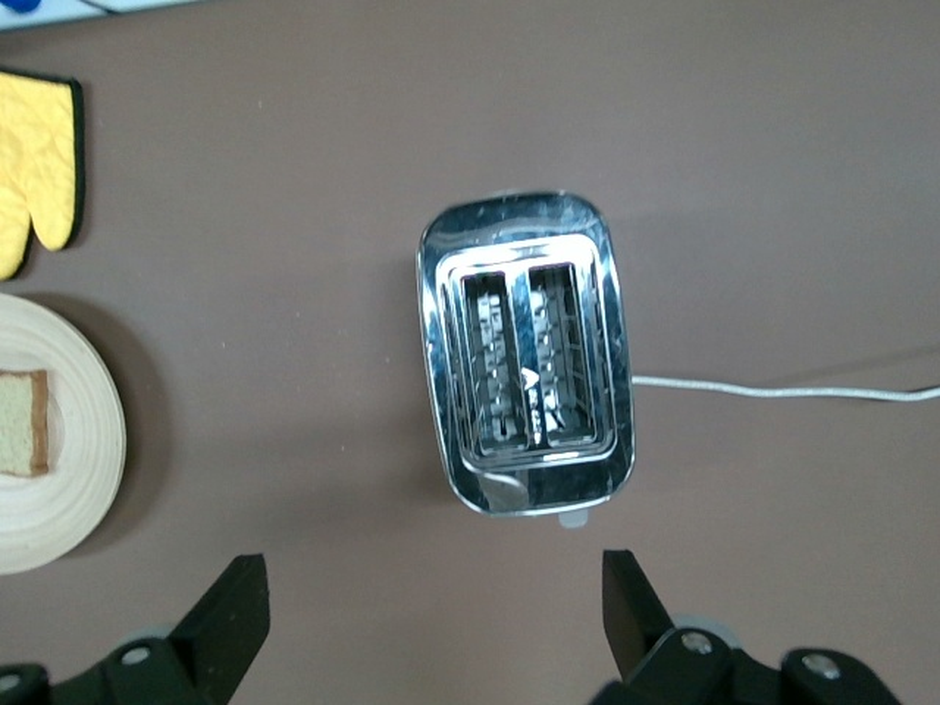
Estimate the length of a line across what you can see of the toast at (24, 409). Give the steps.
True size: about 11.6 cm
Edges: (24, 372), (24, 476)
Size in the image = 476 - 372 = 104 px
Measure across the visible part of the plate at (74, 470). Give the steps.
True size: about 25.7 cm
Edges: (63, 319), (63, 555)
Size in the image = 555 - 319 = 236 px
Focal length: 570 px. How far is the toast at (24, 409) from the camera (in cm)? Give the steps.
Distance from the camera = focal length * true size / size in the image = 570 * 11.6 / 104 = 63.6 cm
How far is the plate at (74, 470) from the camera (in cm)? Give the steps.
Distance from the camera = focal length * true size / size in the image = 570 * 25.7 / 236 = 62.1 cm
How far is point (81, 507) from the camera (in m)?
0.611
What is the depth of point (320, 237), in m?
0.612
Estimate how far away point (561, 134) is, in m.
0.597
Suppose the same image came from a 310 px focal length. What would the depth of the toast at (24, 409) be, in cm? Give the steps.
Distance from the camera = focal length * true size / size in the image = 310 * 11.6 / 104 = 34.6 cm
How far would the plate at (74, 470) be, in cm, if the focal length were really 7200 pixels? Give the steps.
Distance from the camera = focal length * true size / size in the image = 7200 * 25.7 / 236 = 784.1 cm
